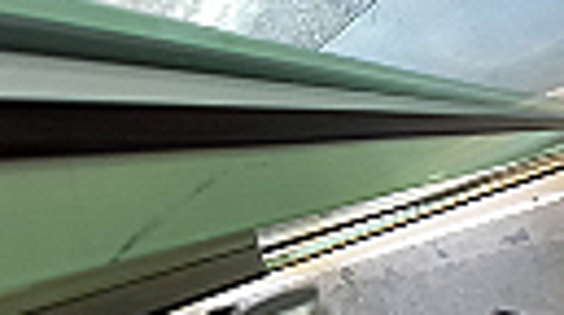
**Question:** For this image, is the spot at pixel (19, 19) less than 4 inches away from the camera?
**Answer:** No

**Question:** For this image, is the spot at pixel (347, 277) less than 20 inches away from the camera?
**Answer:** No

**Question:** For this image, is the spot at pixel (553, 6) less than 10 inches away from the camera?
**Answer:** No

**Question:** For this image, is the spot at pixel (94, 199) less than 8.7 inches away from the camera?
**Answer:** Yes

